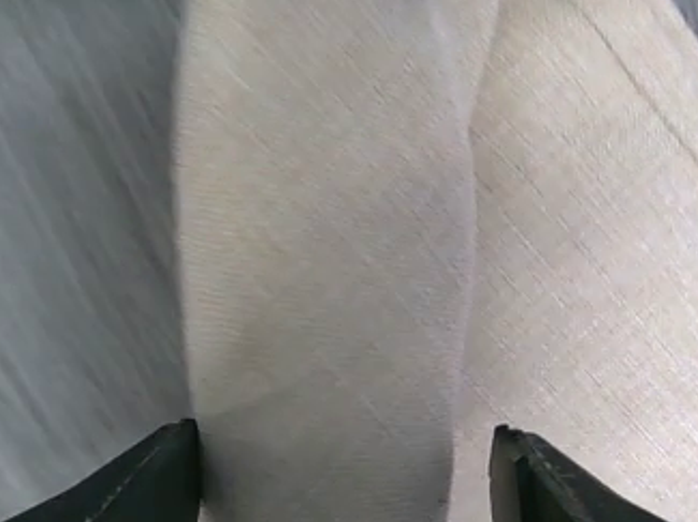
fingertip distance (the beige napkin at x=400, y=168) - 50 millimeters.
